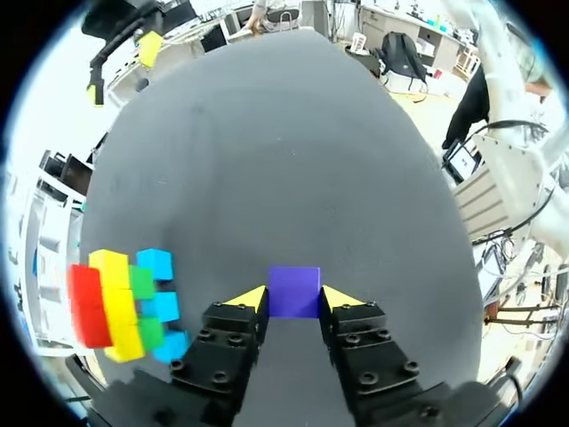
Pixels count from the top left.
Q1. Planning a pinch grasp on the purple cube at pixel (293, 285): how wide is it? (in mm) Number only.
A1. 30

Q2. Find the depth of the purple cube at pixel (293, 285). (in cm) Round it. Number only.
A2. 11

